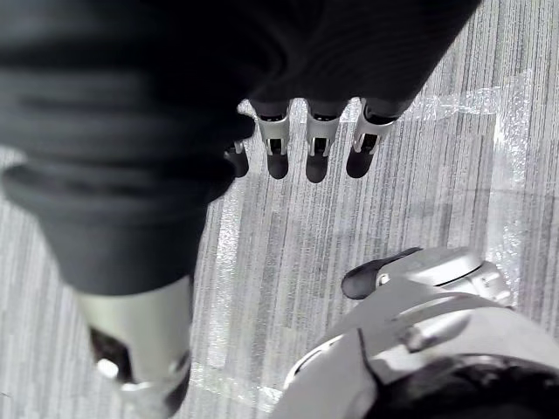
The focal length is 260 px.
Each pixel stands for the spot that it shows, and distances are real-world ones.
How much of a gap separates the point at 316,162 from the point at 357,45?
5.01 inches

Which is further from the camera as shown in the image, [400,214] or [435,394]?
[400,214]

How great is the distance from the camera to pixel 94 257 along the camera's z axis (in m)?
0.057

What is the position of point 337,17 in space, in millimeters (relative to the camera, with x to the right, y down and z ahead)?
(16, -51, 67)

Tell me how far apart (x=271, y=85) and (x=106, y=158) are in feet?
0.181

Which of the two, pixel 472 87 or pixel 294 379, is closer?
pixel 294 379

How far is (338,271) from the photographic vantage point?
560mm

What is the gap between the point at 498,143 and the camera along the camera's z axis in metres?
0.506

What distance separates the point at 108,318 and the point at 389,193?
56.7 cm

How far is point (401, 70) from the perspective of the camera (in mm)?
82

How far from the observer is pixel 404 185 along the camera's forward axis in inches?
21.35

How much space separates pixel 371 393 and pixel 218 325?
0.608 meters

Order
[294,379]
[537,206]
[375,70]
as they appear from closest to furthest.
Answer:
1. [375,70]
2. [294,379]
3. [537,206]

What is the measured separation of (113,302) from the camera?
60mm

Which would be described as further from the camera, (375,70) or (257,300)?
(257,300)

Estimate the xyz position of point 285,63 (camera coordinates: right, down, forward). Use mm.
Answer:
(3, -41, 69)

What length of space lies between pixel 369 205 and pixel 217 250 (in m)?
0.370

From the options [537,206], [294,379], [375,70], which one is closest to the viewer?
[375,70]

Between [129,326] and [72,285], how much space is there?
0.016 m

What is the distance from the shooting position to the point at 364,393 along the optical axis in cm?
9.2

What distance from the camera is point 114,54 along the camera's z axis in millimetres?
42

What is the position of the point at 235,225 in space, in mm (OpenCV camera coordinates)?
(-91, 15, 644)

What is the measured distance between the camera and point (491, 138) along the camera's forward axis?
1.675 feet
